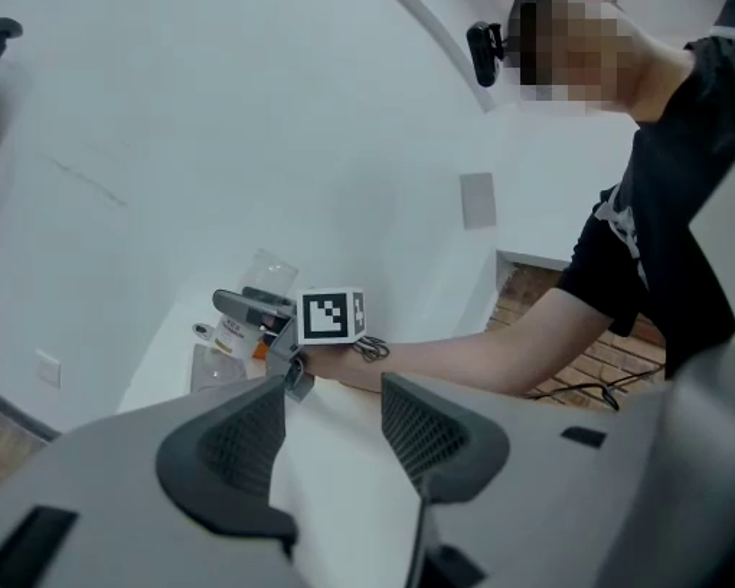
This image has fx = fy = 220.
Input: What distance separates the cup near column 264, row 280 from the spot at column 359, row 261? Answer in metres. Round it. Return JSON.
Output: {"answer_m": 0.39}
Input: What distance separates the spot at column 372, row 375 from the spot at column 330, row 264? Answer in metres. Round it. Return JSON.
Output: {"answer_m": 0.37}
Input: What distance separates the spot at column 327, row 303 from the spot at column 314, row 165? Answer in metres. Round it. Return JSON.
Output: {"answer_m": 0.42}
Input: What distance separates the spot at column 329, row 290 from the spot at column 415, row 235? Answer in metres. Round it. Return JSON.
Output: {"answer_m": 0.56}
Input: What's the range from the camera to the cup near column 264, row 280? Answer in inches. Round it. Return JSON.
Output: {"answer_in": 10}
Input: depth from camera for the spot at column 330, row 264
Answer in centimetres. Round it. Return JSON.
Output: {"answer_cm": 58}
